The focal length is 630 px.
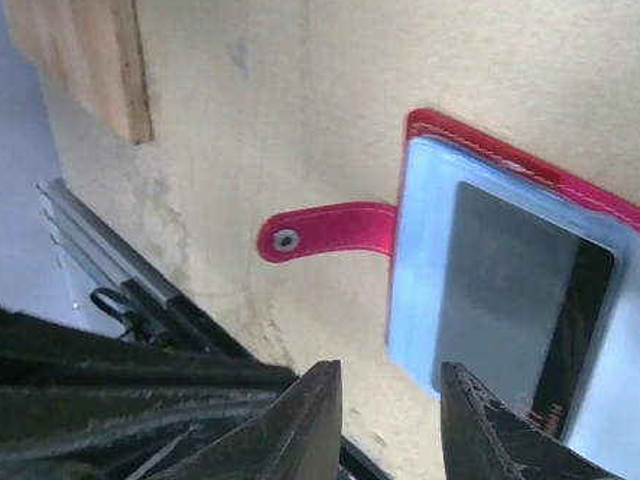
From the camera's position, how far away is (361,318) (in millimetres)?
273

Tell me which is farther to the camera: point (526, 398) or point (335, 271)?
point (335, 271)

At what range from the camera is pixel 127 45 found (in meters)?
0.365

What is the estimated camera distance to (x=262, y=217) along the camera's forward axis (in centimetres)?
31.8

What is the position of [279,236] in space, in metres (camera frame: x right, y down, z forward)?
(-0.014, -0.001, 0.228)

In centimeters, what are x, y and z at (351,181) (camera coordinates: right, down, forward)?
(1.3, -2.3, 24.7)

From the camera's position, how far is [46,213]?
0.678 metres

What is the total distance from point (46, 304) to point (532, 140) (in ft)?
2.167

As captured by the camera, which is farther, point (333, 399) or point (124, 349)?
point (124, 349)

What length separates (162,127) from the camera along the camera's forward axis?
38.4 cm

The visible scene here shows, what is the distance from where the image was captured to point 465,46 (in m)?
0.180

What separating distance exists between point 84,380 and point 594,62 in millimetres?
145

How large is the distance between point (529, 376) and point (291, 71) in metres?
0.150

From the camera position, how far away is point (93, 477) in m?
0.035

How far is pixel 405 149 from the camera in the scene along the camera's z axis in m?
0.211

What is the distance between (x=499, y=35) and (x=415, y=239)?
0.071m

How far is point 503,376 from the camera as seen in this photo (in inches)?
7.76

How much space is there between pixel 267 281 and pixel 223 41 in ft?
0.393

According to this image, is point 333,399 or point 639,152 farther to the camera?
point 639,152

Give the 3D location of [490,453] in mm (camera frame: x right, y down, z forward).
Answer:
(24, 29, 83)

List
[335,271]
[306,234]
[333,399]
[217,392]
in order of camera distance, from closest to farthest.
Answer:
[333,399]
[217,392]
[306,234]
[335,271]

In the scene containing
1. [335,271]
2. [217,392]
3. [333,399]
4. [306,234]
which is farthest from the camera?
[335,271]

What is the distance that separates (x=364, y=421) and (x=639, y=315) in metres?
0.172
